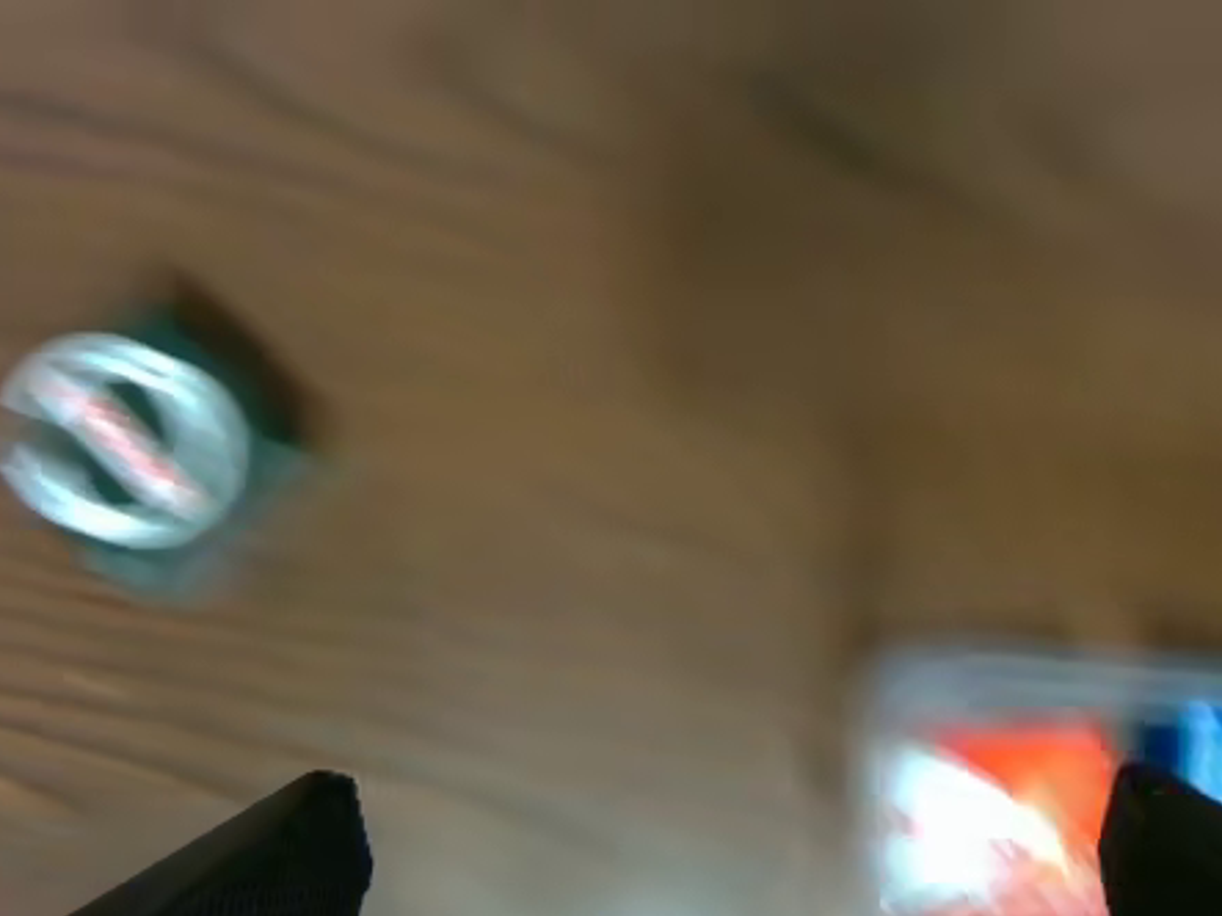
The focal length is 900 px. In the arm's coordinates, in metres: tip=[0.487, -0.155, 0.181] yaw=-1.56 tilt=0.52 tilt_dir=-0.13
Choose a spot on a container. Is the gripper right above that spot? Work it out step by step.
Container: pixel (928, 702)
Going straight down, the gripper lands at: (659, 642)
Gap right in the picture ≈ 0.086 m
Gap up in the picture ≈ -0.019 m
Picture right, in the arm's axes = (cos(yaw), sin(yaw)) = (cos(-1.56), sin(-1.56)) = (0.011, -1.000)
Picture up, in the arm's axes = (-sin(yaw), cos(yaw)) = (1.000, 0.011)
Move = gap right × picture right + gap up × picture up = 0.086 × (0.011, -1.000) + (-0.019) × (1.000, 0.011) = (-0.018, -0.086) m
New position = tip + move = (0.487, -0.155) + (-0.018, -0.086) = (0.469, -0.241) m
Length of the move = √((-0.018)² + (-0.086)²) = 0.088 m
Lined up (within 0.02 m)? 0.088 ≥ 0.02, so no
